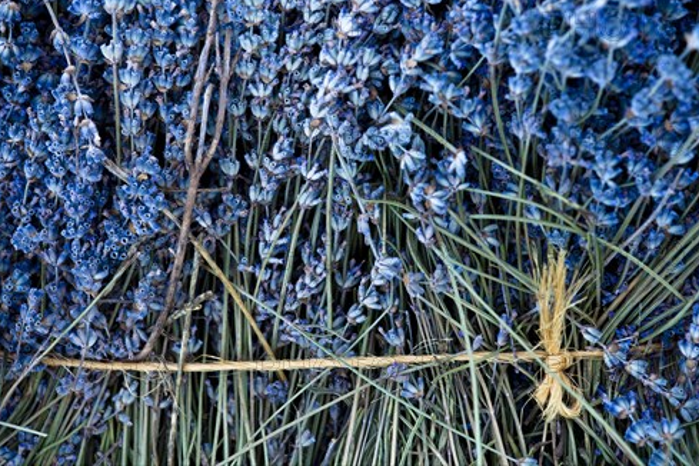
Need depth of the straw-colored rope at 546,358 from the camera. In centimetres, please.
38.7 centimetres
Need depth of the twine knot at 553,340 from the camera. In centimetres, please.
38.4 centimetres
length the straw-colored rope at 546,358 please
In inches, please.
6.9 inches
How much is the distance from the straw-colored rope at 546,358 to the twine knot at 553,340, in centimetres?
0.6 centimetres
